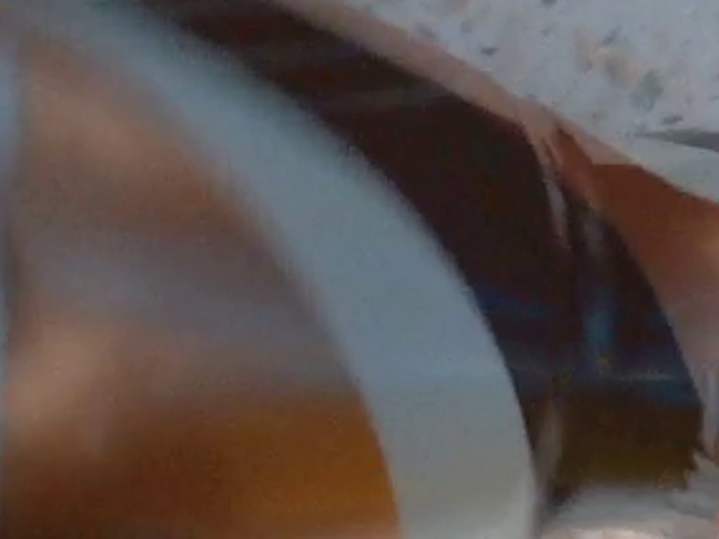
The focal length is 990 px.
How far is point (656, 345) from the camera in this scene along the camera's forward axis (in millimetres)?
71

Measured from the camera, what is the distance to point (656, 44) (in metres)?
0.111

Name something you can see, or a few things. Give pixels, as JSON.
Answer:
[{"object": "bottle", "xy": [411, 287]}]

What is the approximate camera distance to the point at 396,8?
0.105 metres

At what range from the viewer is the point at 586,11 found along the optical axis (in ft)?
0.359

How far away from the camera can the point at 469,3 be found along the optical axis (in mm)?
107

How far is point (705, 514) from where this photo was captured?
80mm

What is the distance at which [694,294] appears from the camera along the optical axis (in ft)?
0.239
